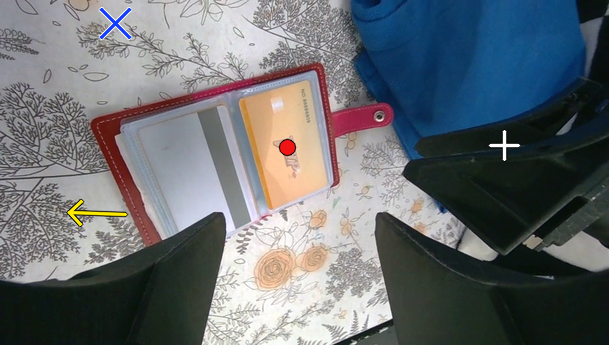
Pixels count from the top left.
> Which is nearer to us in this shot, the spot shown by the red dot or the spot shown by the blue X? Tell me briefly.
Looks like the spot shown by the blue X.
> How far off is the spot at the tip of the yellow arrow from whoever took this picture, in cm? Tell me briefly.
Depth: 17.6 cm.
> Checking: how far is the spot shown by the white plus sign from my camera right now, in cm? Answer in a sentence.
The spot shown by the white plus sign sits about 23.2 cm away.
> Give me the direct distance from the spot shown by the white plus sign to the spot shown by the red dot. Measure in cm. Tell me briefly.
16.4 cm
